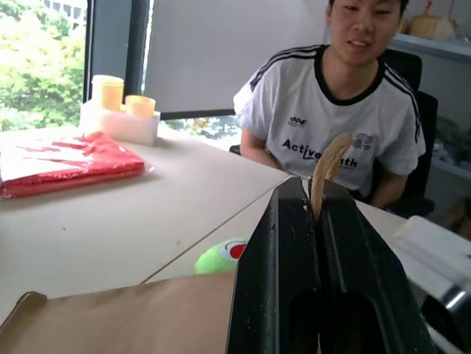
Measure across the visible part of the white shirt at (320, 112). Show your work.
Actual size ≈ 52.3 cm
Opposite edges: (241, 90), (424, 142)
Size in pixels = sqrt((424 - 241)^2 + (142 - 90)^2) = 190 px
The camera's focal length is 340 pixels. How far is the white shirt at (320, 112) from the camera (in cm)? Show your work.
Distance from the camera = focal length * actual size / size in pixels = 340 * 52.3 / 190 = 93.6 cm
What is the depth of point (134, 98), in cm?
67.0
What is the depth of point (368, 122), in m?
0.866
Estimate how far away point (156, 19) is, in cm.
96.9
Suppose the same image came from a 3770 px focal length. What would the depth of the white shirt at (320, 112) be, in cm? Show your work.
Distance from the camera = focal length * actual size / size in pixels = 3770 * 52.3 / 190 = 1037.7 cm
